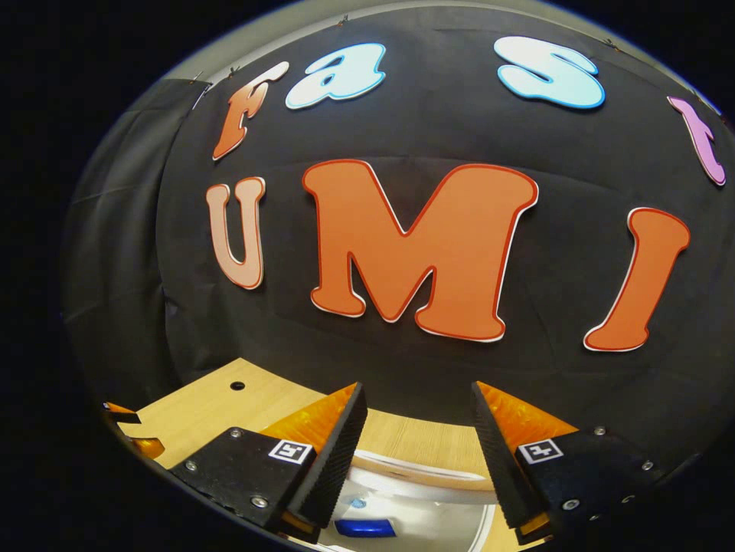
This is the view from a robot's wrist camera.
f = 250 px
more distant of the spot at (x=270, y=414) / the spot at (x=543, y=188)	spot at (x=270, y=414)
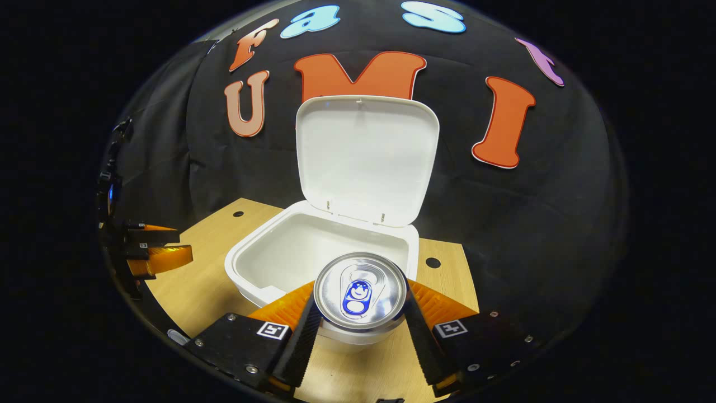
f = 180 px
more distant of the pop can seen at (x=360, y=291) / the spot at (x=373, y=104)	spot at (x=373, y=104)
